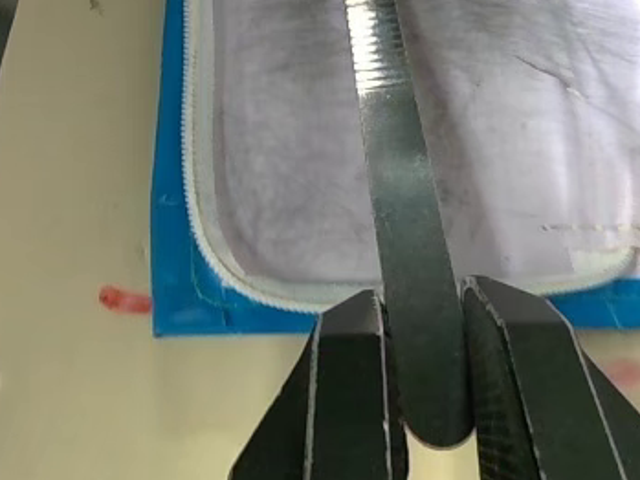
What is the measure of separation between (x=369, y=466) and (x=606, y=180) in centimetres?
9.8

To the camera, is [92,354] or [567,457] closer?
[567,457]

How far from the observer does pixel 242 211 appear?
0.452 feet

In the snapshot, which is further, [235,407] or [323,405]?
[235,407]

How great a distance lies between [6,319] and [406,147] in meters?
0.082

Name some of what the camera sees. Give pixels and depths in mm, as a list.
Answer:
- slim straight instrument (389, 178): 115 mm

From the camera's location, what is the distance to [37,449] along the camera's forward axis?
0.435 ft

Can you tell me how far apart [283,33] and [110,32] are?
0.120 ft

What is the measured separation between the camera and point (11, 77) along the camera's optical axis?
0.151 metres

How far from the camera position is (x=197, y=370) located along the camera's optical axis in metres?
0.136

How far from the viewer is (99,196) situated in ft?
0.473

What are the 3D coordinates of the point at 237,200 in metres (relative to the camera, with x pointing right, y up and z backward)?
(-0.016, 0.008, -0.138)

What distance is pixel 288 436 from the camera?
0.070m

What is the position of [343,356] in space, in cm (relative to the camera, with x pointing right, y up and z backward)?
(0.3, -1.2, -7.7)

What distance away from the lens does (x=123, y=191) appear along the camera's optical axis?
14.4 centimetres

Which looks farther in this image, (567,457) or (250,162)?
(250,162)

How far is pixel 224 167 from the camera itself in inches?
5.52

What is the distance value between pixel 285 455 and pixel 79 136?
100 millimetres
